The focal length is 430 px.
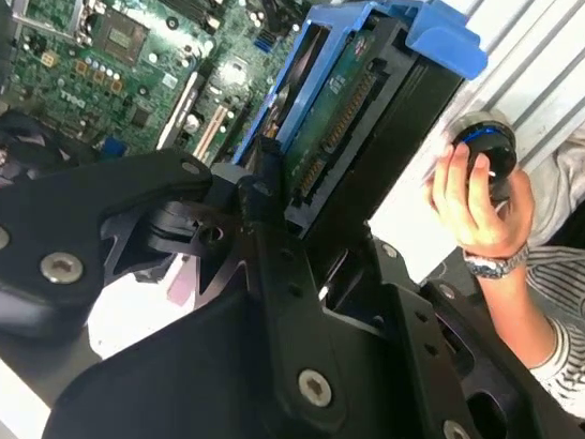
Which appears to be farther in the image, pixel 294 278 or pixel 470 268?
pixel 470 268

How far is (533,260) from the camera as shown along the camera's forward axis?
32.10 inches

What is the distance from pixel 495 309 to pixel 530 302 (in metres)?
0.045

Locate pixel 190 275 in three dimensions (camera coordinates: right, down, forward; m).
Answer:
(-0.084, 0.046, 0.348)

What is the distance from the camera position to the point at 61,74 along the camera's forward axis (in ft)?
1.342

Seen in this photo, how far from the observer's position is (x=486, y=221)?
43.4cm

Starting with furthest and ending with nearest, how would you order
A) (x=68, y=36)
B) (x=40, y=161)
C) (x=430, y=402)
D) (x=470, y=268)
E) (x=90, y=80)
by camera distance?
1. (x=470, y=268)
2. (x=90, y=80)
3. (x=68, y=36)
4. (x=40, y=161)
5. (x=430, y=402)

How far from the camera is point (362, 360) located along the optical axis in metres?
0.084

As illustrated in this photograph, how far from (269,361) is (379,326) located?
0.045 m

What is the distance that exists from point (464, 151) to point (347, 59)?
1.116 ft

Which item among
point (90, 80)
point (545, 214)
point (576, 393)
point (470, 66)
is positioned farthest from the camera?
point (545, 214)

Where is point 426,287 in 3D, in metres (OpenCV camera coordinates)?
(0.037, 0.019, 0.120)

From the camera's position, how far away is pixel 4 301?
59 millimetres

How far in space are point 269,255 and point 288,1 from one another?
0.299 metres

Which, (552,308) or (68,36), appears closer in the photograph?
(68,36)

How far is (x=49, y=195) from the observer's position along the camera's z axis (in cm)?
7.7

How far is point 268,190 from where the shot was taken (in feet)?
0.395

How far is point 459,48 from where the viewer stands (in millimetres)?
102

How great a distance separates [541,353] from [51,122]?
27.72 inches

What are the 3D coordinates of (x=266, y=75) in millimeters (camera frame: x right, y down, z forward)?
(-26, -141, 409)

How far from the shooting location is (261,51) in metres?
0.396

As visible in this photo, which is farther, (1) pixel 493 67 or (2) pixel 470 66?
(1) pixel 493 67

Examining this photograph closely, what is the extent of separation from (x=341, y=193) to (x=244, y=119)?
1.095 feet
